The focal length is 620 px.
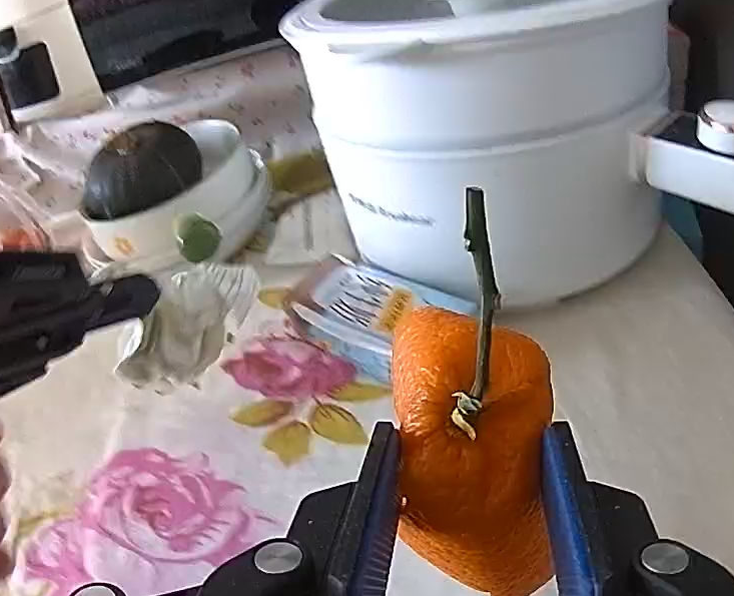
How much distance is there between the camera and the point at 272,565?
0.078m

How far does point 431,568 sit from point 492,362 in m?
0.169

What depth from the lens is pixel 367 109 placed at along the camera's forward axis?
303 millimetres

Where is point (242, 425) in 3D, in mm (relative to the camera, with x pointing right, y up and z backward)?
(-75, -74, -356)

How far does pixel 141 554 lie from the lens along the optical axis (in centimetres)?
29.8

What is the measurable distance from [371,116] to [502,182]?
2.94 inches

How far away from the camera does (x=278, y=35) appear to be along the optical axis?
525 millimetres

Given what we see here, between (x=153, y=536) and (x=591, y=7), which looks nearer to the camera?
(x=591, y=7)

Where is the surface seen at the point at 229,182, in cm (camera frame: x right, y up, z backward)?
(-10.7, 8.7, -46.2)

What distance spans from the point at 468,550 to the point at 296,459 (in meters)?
0.219

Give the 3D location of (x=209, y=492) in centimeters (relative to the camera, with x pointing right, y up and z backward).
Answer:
(-8.9, -10.6, -32.2)

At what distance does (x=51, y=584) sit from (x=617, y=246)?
0.389m

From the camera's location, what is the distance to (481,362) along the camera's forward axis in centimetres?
12.2

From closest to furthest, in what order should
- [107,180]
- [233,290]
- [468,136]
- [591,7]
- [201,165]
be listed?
[591,7] → [468,136] → [233,290] → [107,180] → [201,165]

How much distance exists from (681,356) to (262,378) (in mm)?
249

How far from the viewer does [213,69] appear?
580 millimetres

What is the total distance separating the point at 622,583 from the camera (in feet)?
0.229

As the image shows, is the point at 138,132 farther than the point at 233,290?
Yes

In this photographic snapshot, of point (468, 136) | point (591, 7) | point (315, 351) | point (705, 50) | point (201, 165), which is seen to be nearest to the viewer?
point (591, 7)

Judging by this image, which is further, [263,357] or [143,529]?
[263,357]

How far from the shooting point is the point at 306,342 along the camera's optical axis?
1.301 ft

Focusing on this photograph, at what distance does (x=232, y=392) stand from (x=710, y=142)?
1.012 ft

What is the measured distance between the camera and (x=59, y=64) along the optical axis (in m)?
0.637
